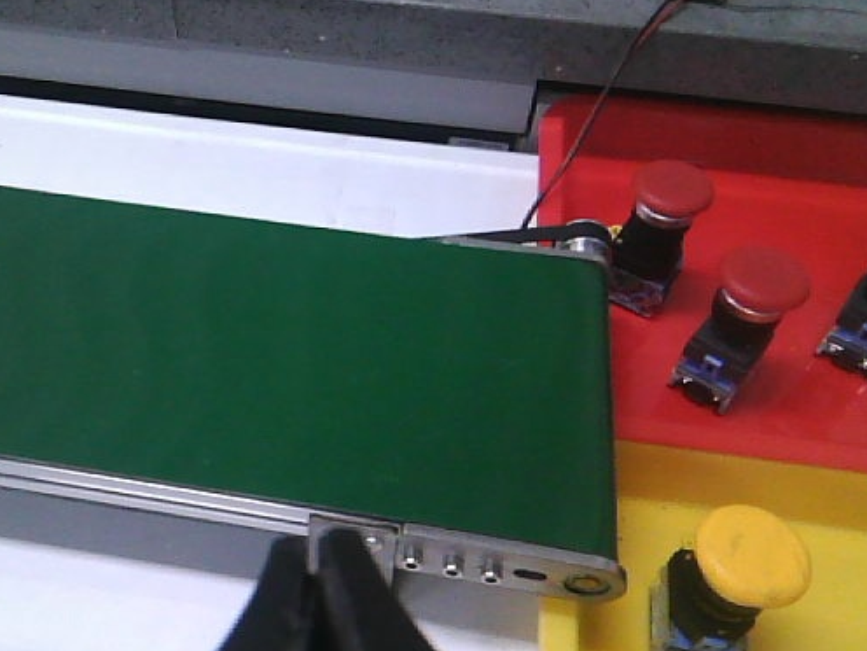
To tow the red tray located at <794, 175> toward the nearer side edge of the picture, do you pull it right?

yes

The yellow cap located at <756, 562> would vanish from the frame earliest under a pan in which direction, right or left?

left

